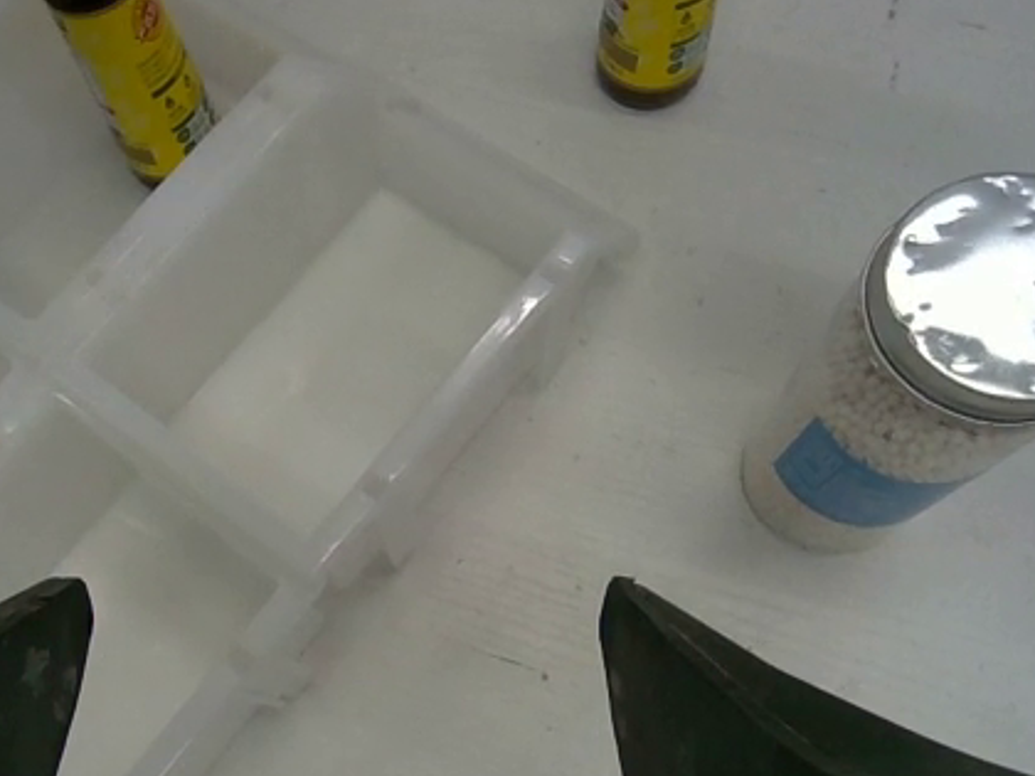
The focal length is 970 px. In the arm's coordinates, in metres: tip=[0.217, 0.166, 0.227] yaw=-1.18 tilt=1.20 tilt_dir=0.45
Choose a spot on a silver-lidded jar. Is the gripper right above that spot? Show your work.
Silver-lidded jar: at (999, 311)
Going straight down, the gripper lands at: (455, 718)
Error right in the picture ≈ 0.134 m
Error up in the picture ≈ 0.073 m
Picture right, in the arm's axes = (cos(yaw), sin(yaw)) = (cos(-1.18), sin(-1.18)) = (0.381, -0.925)
Picture up, in the arm's axes = (-sin(yaw), cos(yaw)) = (0.925, 0.381)
Move = error right · picture right + error up · picture up = 0.134 · (0.381, -0.925) + 0.073 · (0.925, 0.381) = (0.119, -0.096) m
New position = tip + move = (0.217, 0.166) + (0.119, -0.096) = (0.336, 0.070) m
Length of the move = √(0.119² + (-0.096)²) = 0.153 m
Lined up (within 0.02 m)? 0.153 ≥ 0.02, so no
